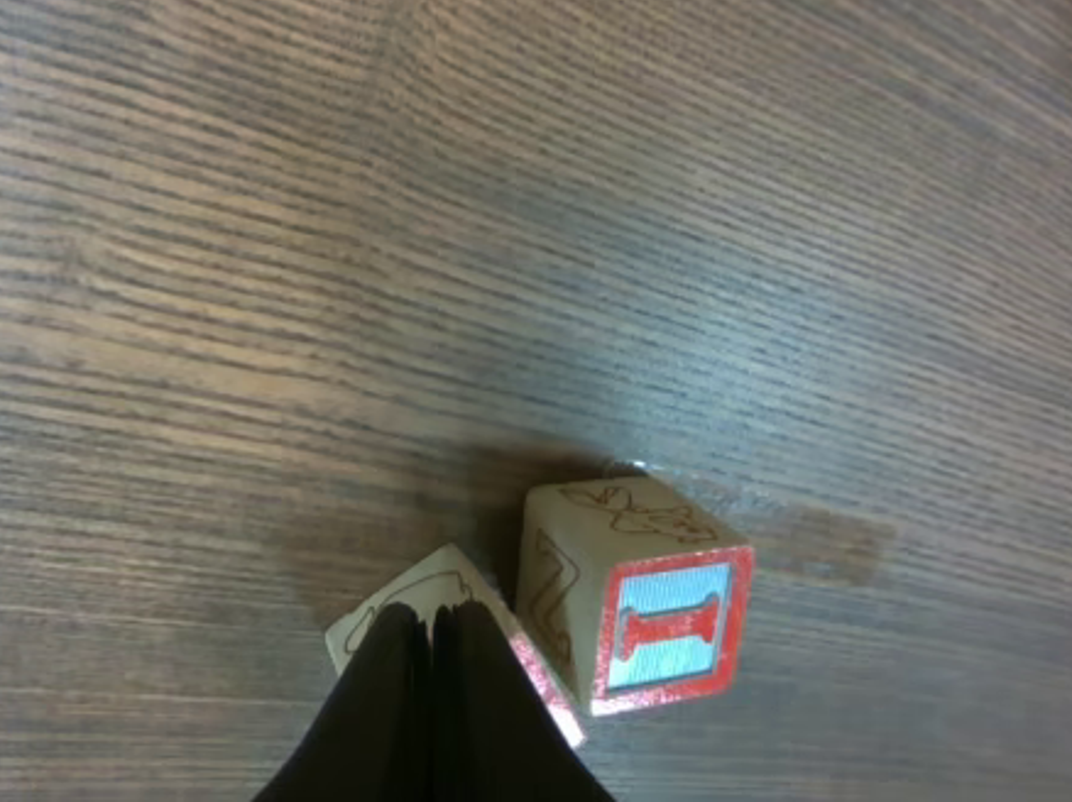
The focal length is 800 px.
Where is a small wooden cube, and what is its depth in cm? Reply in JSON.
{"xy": [637, 566], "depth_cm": 12.9}
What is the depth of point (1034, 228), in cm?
18.5
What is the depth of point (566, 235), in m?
0.144
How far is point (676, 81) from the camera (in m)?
0.144
